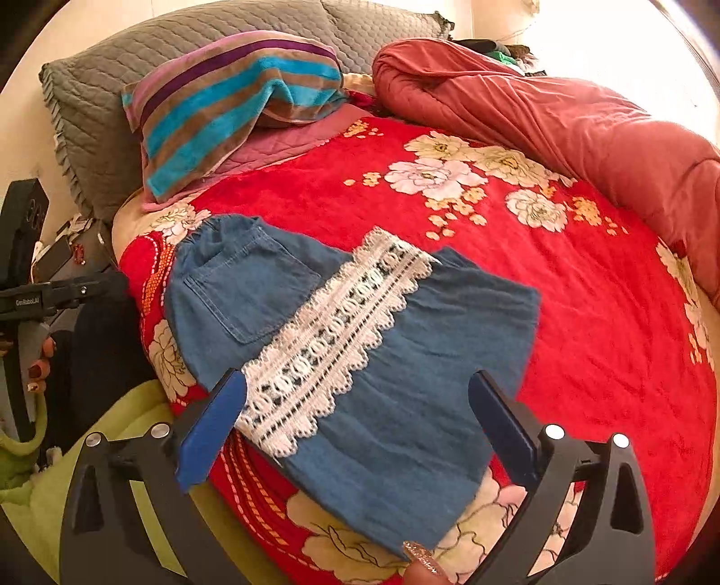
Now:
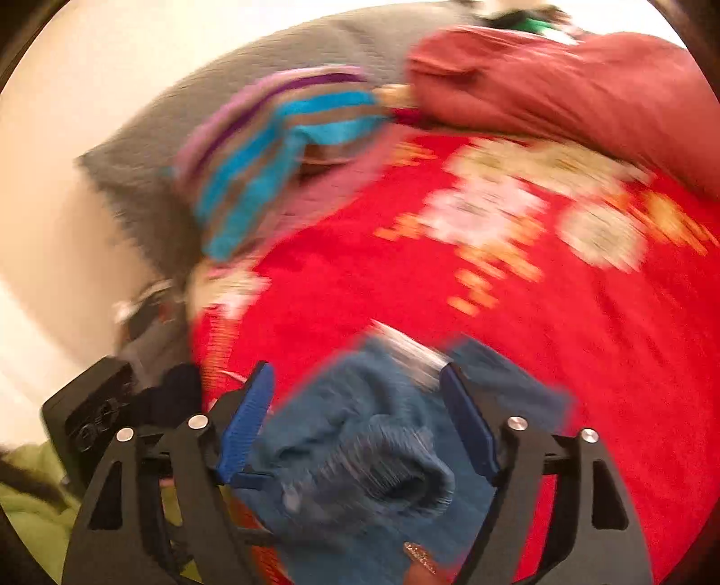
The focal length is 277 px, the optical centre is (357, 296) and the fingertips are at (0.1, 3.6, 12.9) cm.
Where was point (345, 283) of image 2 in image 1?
[304, 213]
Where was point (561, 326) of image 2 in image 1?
[512, 258]
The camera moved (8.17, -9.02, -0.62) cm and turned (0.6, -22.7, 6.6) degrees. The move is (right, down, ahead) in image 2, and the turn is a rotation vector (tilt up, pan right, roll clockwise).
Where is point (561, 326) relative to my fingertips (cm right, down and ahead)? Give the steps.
Same point in image 1: (512, 258)
Lens distortion: too large to triangulate
Estimated depth ≈ 19.3 cm
Right of the camera ≈ 17.9 cm
Down from the camera ≈ 2.7 cm
From the fingertips = (right, down, depth) - fingertips = (17.9, 2.7, 19.3) - (0.1, 3.6, 12.9) = (17.8, -0.9, 6.4) cm
Between the fingers? no
